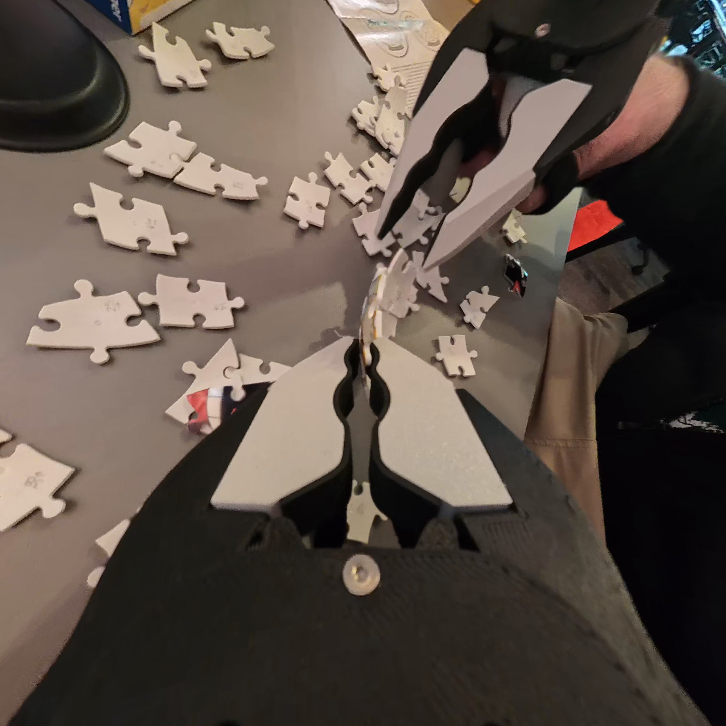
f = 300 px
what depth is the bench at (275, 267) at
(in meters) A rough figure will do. Looks like 0.17 m.
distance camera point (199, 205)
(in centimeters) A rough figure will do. Point (199, 205) sits about 16 cm away.
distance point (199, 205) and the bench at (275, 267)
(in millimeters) ~48 mm
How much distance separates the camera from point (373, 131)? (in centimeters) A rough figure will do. Close to 23 cm.
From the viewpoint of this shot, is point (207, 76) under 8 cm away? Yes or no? no
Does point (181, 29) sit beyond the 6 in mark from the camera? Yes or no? yes
